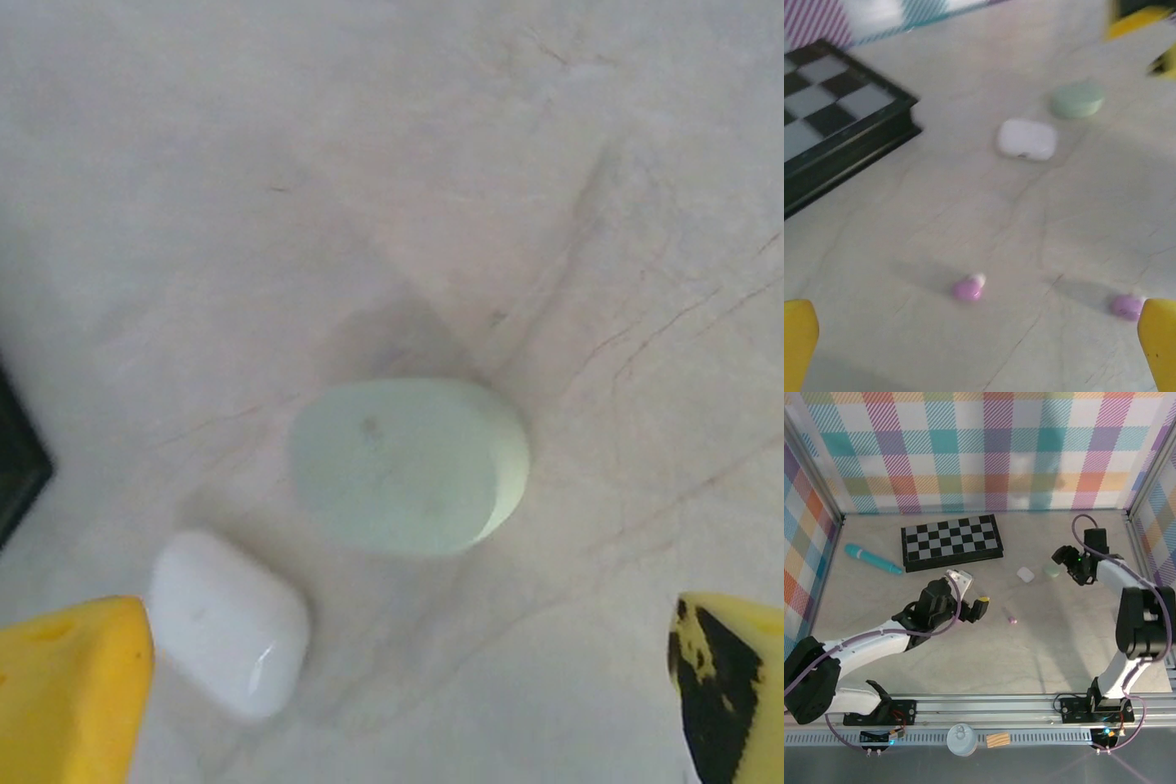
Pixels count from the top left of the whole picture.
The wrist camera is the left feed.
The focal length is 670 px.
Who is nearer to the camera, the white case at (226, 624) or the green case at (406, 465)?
the green case
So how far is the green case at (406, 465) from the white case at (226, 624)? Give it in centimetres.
8.6 cm
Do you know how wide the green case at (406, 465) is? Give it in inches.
1.6 in
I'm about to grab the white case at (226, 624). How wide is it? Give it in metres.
0.058 m
